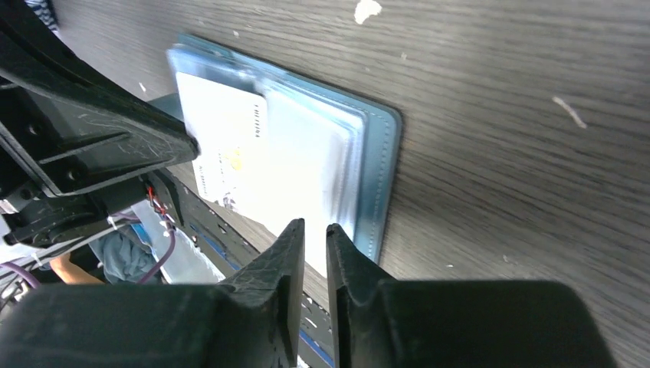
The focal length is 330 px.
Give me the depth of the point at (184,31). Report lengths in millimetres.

200 millimetres

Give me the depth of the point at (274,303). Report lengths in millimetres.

60 millimetres

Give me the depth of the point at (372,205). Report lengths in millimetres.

138 millimetres

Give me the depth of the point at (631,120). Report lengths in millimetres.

70 millimetres

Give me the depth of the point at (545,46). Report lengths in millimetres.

75 millimetres

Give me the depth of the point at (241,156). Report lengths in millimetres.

187 millimetres

